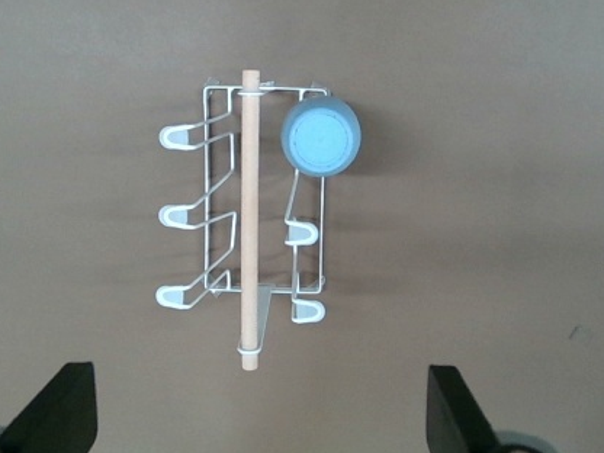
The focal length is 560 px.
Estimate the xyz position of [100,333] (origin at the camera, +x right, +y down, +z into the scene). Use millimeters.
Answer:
(-239, 126, 674)

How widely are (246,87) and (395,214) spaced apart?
270 millimetres

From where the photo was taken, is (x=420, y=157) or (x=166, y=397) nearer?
(x=420, y=157)

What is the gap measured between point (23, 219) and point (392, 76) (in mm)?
447

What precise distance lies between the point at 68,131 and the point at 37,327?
239mm

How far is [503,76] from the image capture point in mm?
595

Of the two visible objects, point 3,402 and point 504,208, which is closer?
point 504,208

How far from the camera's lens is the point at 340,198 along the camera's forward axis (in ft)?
2.067

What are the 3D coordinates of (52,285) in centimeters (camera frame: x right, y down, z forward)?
(-29.2, 6.8, 66.0)

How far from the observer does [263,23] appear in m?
0.585

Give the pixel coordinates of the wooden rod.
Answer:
(249, 219)

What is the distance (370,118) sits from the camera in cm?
60.8

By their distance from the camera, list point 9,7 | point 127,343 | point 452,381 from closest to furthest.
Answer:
point 452,381, point 9,7, point 127,343

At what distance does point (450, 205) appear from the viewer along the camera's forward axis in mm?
630

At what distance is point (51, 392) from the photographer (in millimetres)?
133

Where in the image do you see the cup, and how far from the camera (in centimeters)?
[321,137], 45.0 centimeters

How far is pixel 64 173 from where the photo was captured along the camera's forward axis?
62.8 centimetres

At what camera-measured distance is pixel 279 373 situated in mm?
683

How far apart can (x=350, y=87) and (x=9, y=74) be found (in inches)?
14.76
